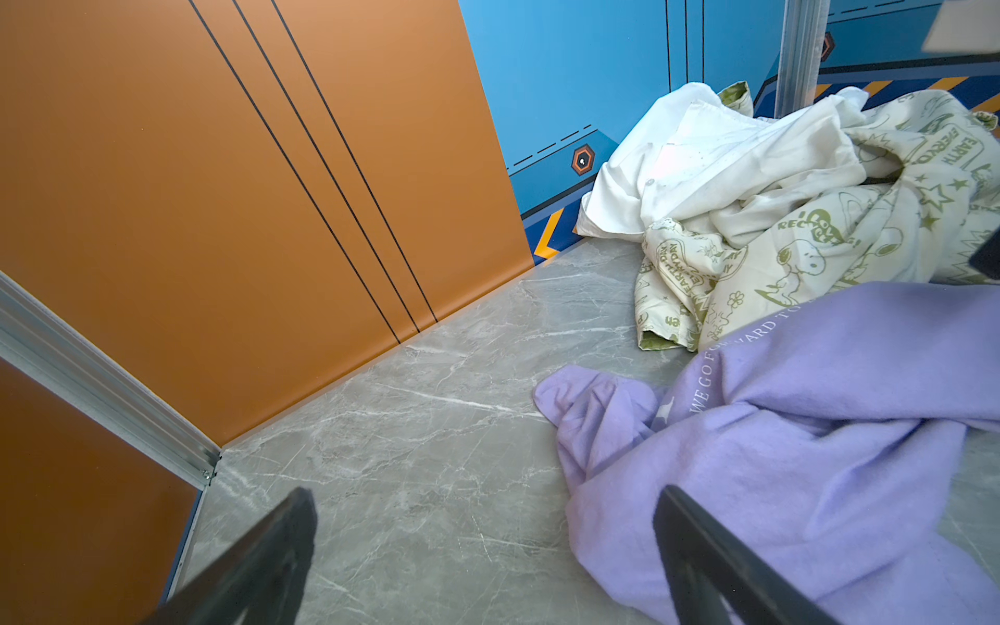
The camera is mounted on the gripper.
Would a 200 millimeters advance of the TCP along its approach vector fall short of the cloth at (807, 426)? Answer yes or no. No
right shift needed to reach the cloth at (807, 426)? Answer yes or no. Yes
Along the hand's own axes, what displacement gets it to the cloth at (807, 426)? Right 213 millimeters, down 82 millimeters, forward 110 millimeters
